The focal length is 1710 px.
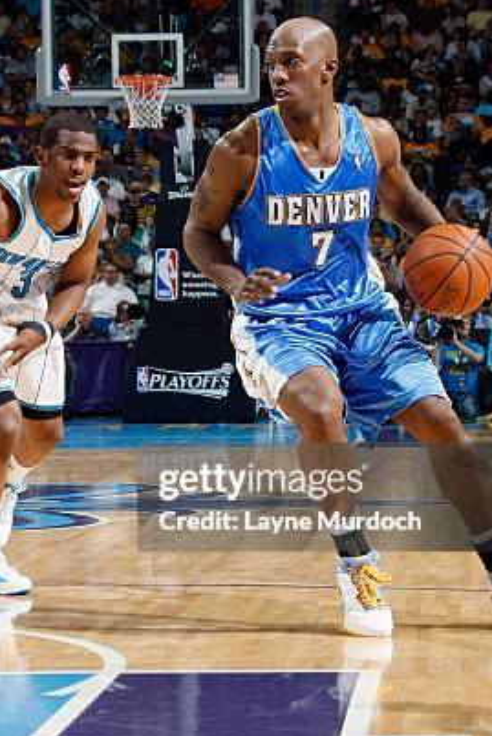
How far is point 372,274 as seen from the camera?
6.44m

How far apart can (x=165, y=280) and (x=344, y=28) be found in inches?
358

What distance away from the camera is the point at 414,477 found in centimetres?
1159

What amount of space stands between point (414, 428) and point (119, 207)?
13.7m

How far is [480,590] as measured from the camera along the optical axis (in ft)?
22.6

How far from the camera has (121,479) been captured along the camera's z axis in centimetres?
1158

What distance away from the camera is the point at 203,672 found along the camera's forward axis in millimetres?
5240

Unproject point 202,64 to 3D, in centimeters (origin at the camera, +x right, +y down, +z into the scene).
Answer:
(-41, -283, 1588)

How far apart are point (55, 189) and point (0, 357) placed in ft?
2.25

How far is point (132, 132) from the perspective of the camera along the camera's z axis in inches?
836

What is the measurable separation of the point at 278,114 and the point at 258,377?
0.97 meters

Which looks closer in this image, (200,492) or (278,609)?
(278,609)

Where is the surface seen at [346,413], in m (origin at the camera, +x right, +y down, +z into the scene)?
(0.38, 0.17, 6.45)

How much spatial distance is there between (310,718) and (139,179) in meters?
16.0

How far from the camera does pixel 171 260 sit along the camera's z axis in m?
16.7

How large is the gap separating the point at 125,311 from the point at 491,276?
11.9m

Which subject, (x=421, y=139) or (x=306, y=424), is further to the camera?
(x=421, y=139)

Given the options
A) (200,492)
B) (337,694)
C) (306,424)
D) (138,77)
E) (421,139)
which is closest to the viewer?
(337,694)

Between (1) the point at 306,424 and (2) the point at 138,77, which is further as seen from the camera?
(2) the point at 138,77

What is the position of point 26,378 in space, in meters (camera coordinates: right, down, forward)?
(-0.90, 0.05, 7.04)

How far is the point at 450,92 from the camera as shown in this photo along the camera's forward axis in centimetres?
2157

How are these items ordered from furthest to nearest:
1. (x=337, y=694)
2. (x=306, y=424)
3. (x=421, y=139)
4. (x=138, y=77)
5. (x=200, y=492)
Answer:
(x=421, y=139) → (x=138, y=77) → (x=200, y=492) → (x=306, y=424) → (x=337, y=694)

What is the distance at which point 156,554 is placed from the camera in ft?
26.4
